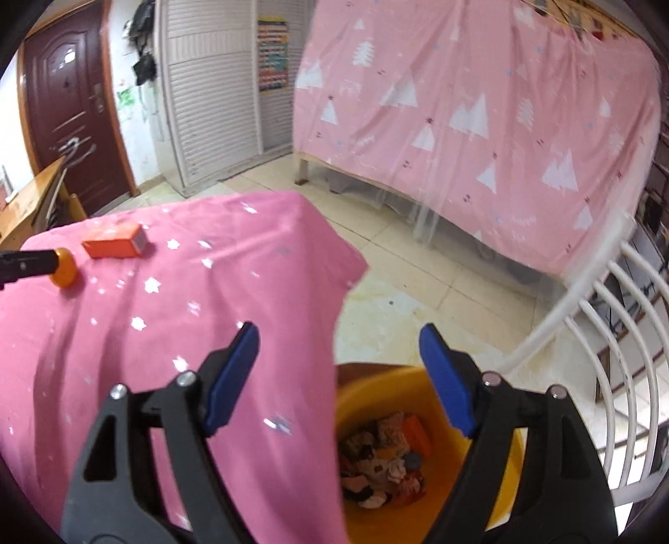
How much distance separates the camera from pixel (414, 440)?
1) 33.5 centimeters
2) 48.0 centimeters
1

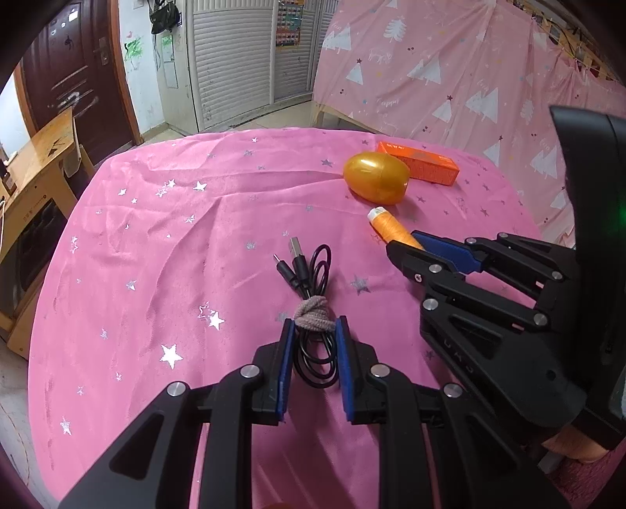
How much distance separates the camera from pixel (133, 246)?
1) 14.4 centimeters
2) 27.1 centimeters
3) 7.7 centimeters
1

